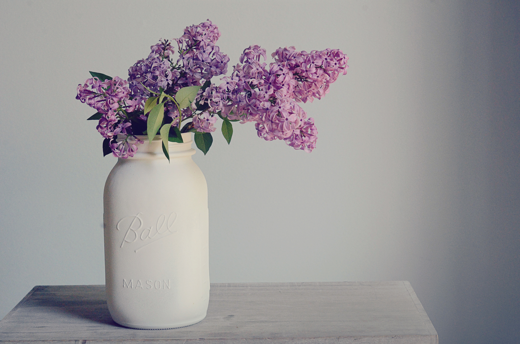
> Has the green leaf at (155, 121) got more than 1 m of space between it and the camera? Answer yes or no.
No.
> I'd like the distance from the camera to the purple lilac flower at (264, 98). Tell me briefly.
Looks like 0.576 m.
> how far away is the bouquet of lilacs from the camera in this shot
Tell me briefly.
Around 0.611 m.
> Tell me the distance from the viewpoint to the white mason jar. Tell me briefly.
Maybe 0.621 m.
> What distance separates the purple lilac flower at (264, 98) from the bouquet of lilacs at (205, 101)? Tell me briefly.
Around 0.063 m.
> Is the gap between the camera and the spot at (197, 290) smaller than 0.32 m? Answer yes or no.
No.
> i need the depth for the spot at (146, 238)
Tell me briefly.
0.620 m from the camera.
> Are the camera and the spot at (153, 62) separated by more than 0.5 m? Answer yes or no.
Yes.
